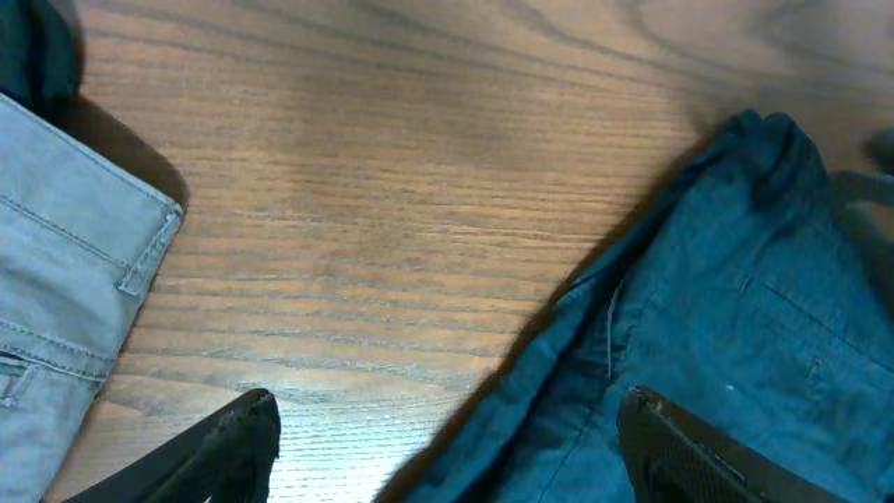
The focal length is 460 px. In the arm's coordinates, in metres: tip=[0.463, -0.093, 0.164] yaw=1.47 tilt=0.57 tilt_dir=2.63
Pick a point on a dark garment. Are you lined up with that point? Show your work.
Dark garment: pixel (38, 60)
Where the gripper would land: (374, 326)
Offset right in the picture ≈ -0.160 m
Offset up in the picture ≈ 0.128 m
Picture right, in the arm's axes = (cos(yaw), sin(yaw)) = (cos(1.47), sin(1.47)) = (0.101, 0.995)
Picture up, in the arm's axes = (-sin(yaw), cos(yaw)) = (-0.995, 0.101)
Move = offset right × picture right + offset up × picture up = -0.160 × (0.101, 0.995) + 0.128 × (-0.995, 0.101) = (-0.144, -0.146) m
New position = tip + move = (0.463, -0.093) + (-0.144, -0.146) = (0.319, -0.239) m
Distance to move = √((-0.144)² + (-0.146)²) = 0.205 m
Lined up (within 0.02 m)? 0.205 ≥ 0.02, so no
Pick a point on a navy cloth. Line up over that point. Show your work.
Navy cloth: pixel (724, 313)
Where the gripper would land: (374, 326)
Offset right in the picture ≈ 0.219 m
Offset up in the picture ≈ 0.006 m
Picture right, in the arm's axes = (cos(yaw), sin(yaw)) = (cos(1.47), sin(1.47)) = (0.101, 0.995)
Picture up, in the arm's axes = (-sin(yaw), cos(yaw)) = (-0.995, 0.101)
Move = offset right × picture right + offset up × picture up = 0.219 × (0.101, 0.995) + 0.006 × (-0.995, 0.101) = (0.016, 0.219) m
New position = tip + move = (0.463, -0.093) + (0.016, 0.219) = (0.479, 0.126) m
Distance to move = √(0.016² + 0.219²) = 0.220 m
Lined up already (within 0.02 m)? 0.220 ≥ 0.02, so no
